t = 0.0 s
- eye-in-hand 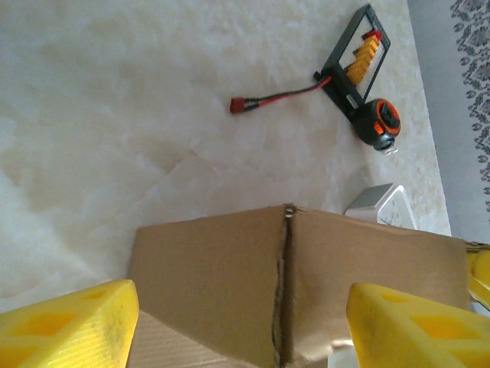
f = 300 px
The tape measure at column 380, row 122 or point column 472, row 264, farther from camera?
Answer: The tape measure at column 380, row 122
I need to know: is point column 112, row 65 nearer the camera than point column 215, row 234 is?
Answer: No
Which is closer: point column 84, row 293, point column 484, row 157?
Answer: Point column 84, row 293
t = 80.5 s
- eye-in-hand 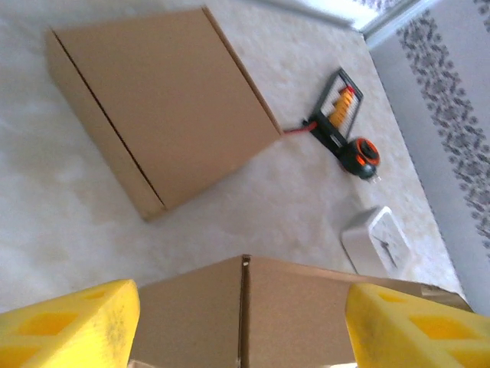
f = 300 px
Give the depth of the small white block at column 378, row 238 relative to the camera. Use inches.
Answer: 15.6 inches
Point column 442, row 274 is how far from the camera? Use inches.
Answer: 21.3 inches
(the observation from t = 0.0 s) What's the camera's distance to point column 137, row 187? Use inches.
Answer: 8.6 inches
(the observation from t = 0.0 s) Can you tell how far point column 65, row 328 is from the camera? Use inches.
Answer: 2.5 inches
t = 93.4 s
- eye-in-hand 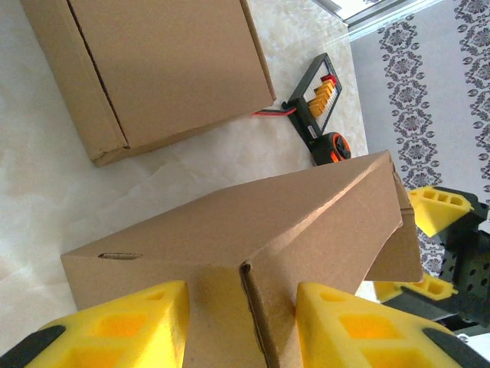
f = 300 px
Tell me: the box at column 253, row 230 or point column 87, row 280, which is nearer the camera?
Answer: The box at column 253, row 230
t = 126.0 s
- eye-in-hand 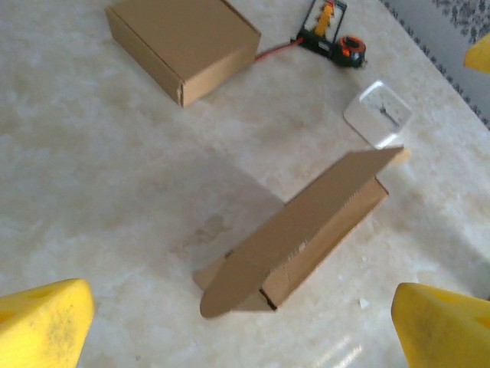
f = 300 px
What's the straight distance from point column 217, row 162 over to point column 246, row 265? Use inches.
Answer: 9.3 inches
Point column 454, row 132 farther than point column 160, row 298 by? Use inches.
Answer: 9.2 inches
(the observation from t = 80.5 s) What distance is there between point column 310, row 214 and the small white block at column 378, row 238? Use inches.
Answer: 4.0 inches
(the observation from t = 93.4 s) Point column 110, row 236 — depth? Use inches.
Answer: 8.0 inches
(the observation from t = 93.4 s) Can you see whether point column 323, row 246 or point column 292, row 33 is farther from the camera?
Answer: Point column 292, row 33
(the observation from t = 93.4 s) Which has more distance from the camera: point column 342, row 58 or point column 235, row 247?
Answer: Point column 342, row 58
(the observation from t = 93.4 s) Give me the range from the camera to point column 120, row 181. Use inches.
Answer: 8.5 inches
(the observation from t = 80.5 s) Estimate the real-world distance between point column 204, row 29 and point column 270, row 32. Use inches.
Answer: 7.6 inches
